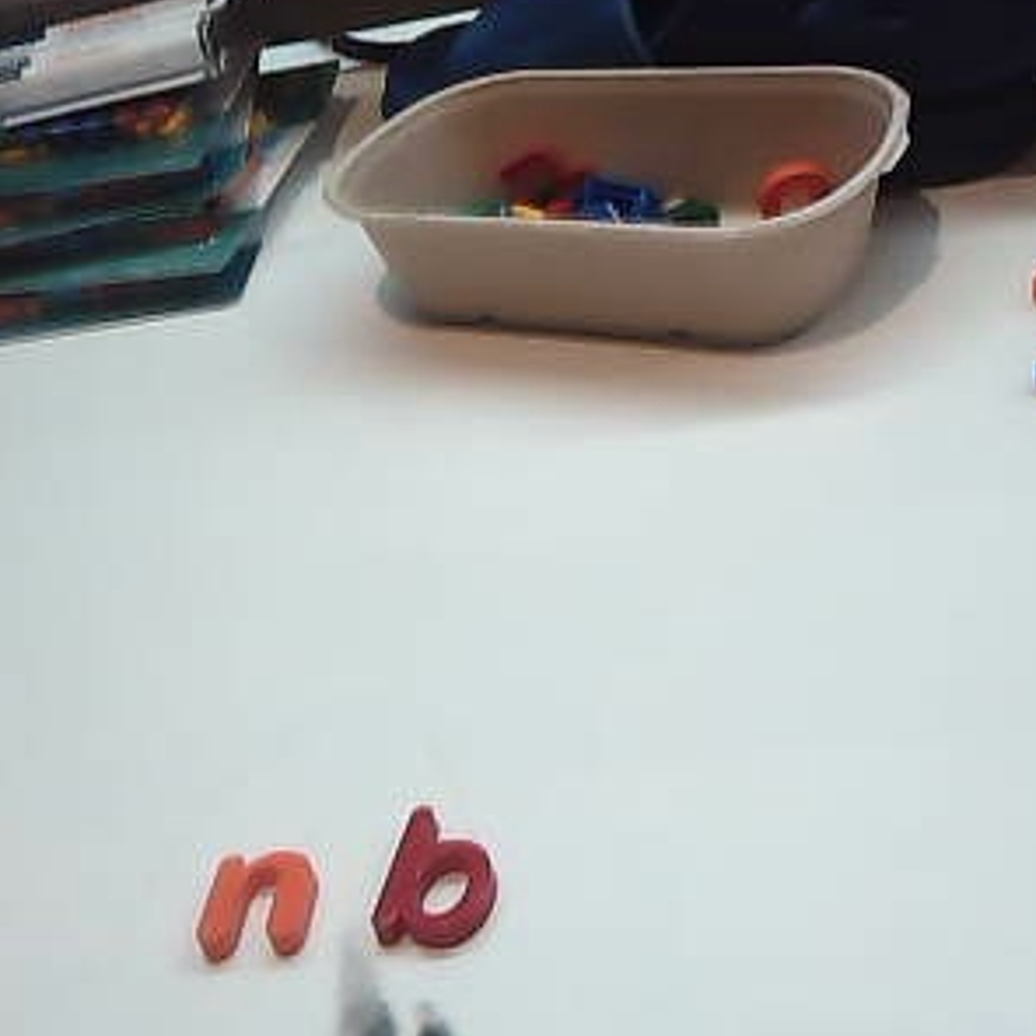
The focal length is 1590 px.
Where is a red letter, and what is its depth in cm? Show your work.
Location: (432, 855)
Opposite edges: (420, 942), (460, 837)
Size in pixels = sqrt((460 - 420)^2 + (942 - 837)^2) = 112 px
True size ≈ 2.4 cm
Distance from the camera = focal length * true size / size in pixels = 1590 * 2.4 / 112 = 34.1 cm
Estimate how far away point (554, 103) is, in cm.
57.2
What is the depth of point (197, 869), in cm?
34.9
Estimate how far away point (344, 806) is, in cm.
35.7
